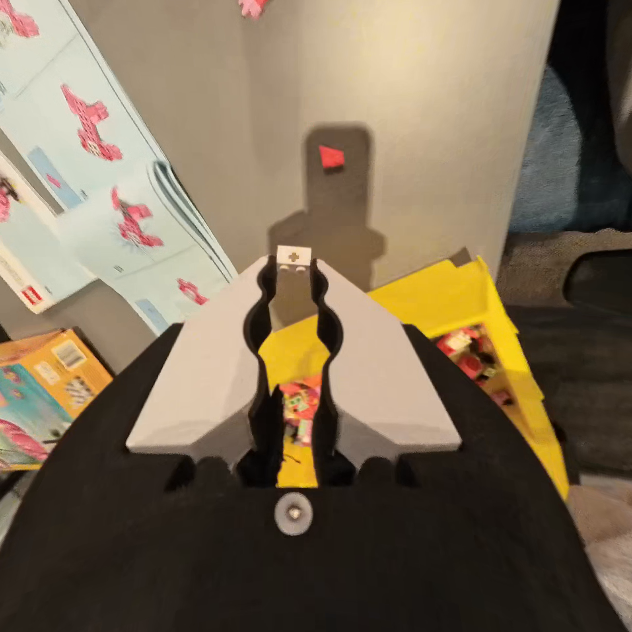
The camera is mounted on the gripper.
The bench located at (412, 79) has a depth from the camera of 20.6 cm.
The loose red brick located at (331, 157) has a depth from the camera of 23.6 cm.
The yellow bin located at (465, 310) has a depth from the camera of 19.6 cm.
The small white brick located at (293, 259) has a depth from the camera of 14.8 cm.
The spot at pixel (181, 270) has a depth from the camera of 30.4 cm.
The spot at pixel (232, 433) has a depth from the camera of 6.8 cm.
